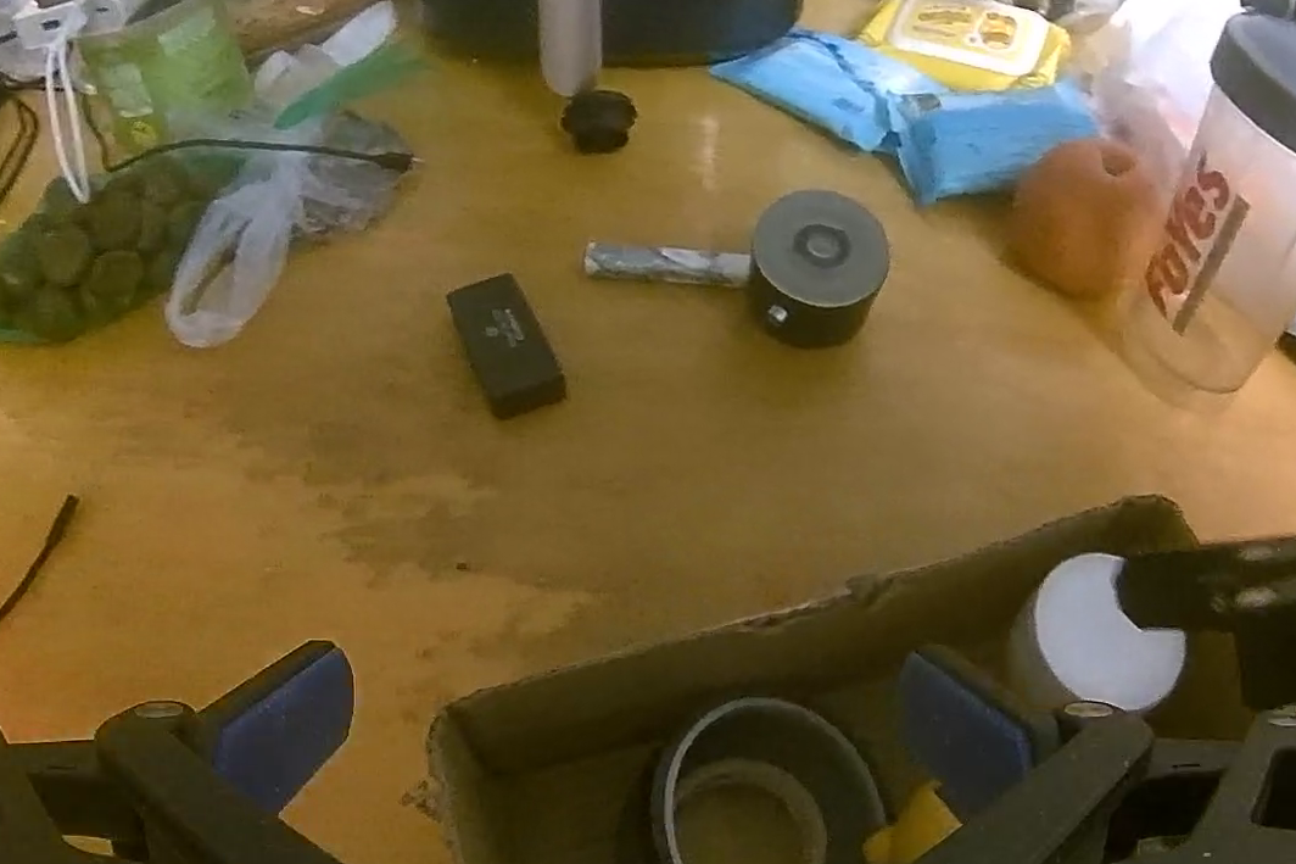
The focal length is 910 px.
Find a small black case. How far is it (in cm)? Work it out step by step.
Pixel: (504, 345)
Edges: (468, 365), (542, 328)
Apparent size = √((542 − 468)² + (365 − 328)²) = 83 px
Physical size ≈ 3.5 cm
Distance from the camera = focal length × physical size ÷ apparent size = 910 × 3.5 ÷ 83 = 38.4 cm
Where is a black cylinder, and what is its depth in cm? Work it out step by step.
Pixel: (819, 269)
Edges: (812, 348), (826, 190)
Apparent size = √((826 − 812)² + (348 − 190)²) = 159 px
Physical size ≈ 6.8 cm
Distance from the camera = focal length × physical size ÷ apparent size = 910 × 6.8 ÷ 159 = 38.9 cm
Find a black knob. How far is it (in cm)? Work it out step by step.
Pixel: (596, 120)
Edges: (560, 121), (635, 121)
Apparent size = 635 − 560 = 75 px
Physical size ≈ 3.9 cm
Distance from the camera = focal length × physical size ÷ apparent size = 910 × 3.9 ÷ 75 = 47.3 cm
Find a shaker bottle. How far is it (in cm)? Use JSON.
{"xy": [1269, 208], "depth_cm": 27.3}
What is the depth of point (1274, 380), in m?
0.379
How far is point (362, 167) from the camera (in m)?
0.449
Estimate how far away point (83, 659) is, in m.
0.300
